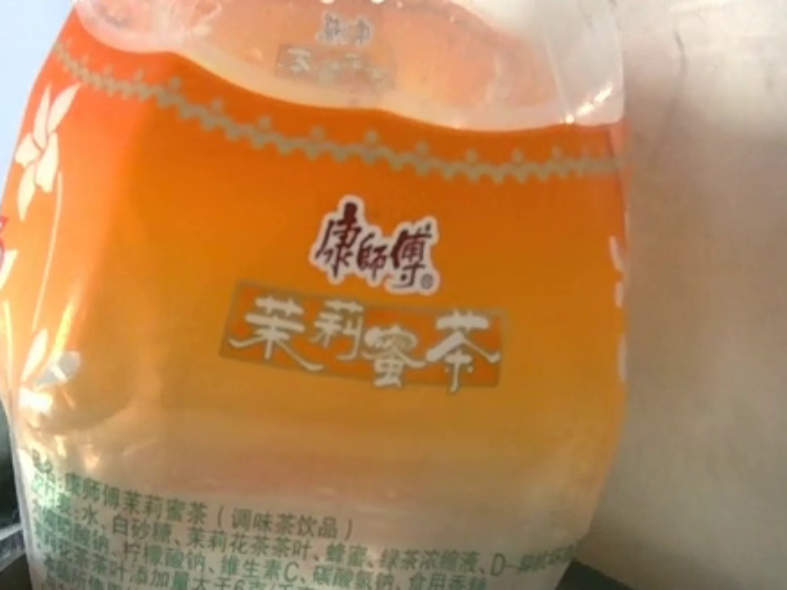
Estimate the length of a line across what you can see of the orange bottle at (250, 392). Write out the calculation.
Physical size: about 5.7 cm
Edge pixels: (0, 392), (622, 392)
Size in the image = 622 - 0 = 622 px
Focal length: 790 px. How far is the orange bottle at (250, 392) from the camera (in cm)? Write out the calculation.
Depth = focal length * physical size / size in the image = 790 * 5.7 / 622 = 7.2 cm
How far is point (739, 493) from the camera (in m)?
0.10
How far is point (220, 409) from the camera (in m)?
0.07
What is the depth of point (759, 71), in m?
0.10
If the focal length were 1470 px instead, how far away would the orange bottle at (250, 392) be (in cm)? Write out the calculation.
Depth = focal length * physical size / size in the image = 1470 * 5.7 / 622 = 13.5 cm
